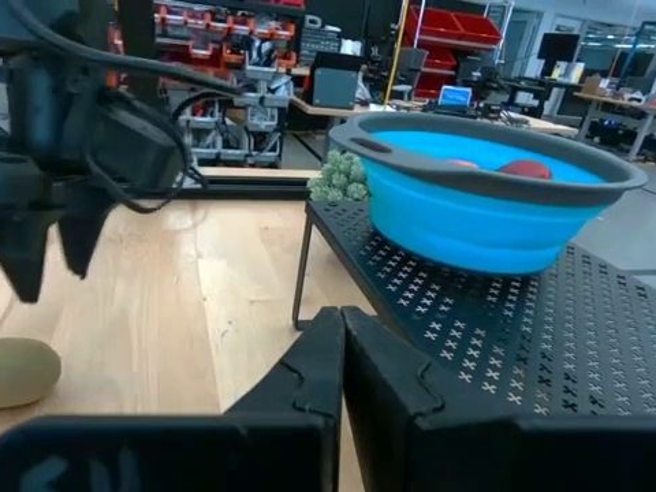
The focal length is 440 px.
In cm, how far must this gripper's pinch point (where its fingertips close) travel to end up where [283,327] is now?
35.3

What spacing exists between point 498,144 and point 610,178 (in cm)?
10.4

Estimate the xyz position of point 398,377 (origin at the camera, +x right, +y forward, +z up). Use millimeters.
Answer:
(11, 69, -20)

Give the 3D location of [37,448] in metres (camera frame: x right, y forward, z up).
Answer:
(-0.023, 0.033, -0.016)

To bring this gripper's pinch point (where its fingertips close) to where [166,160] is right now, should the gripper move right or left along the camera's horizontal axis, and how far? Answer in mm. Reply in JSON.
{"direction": "left", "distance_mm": 105}

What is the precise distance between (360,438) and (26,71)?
280mm

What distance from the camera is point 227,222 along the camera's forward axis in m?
0.667

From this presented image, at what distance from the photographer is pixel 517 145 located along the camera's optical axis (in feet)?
1.319

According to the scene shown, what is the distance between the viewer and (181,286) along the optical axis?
0.490 m

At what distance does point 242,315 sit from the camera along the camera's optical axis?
46.1 centimetres

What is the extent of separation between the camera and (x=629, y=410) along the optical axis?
21.2 cm

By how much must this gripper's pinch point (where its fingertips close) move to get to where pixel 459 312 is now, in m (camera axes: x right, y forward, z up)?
(0.076, 0.158, -0.020)

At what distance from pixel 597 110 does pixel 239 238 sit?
6546 millimetres

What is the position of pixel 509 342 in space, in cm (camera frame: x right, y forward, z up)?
(9.8, 24.7, -5.2)

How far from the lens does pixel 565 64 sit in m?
5.138

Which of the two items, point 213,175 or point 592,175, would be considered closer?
point 592,175

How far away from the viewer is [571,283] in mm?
327

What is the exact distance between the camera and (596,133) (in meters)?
5.940

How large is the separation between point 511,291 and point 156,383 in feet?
0.927

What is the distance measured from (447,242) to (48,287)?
1.346 ft

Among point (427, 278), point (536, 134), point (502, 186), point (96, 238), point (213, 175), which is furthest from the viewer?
point (213, 175)

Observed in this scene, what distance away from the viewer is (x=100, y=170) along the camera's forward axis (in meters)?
0.275

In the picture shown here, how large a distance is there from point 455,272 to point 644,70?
21.524 feet

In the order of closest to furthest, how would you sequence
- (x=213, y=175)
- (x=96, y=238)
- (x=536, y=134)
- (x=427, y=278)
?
(x=427, y=278), (x=96, y=238), (x=536, y=134), (x=213, y=175)

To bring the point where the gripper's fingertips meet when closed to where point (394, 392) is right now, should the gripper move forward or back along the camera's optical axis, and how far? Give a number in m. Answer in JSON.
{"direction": "back", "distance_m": 0.045}

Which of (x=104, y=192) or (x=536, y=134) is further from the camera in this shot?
(x=536, y=134)
